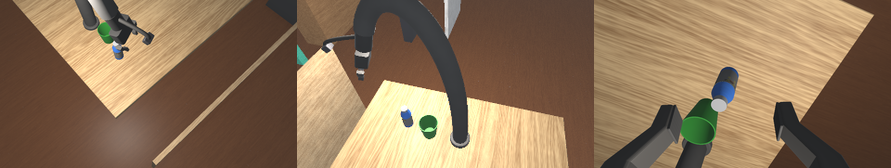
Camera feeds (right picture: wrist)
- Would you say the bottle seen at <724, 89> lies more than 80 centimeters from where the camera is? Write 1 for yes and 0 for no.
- 0
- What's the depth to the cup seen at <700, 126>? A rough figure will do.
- 50 centimeters
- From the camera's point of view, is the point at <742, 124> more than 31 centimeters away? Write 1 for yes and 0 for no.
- 1
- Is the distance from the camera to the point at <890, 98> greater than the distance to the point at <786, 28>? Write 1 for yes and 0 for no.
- 1
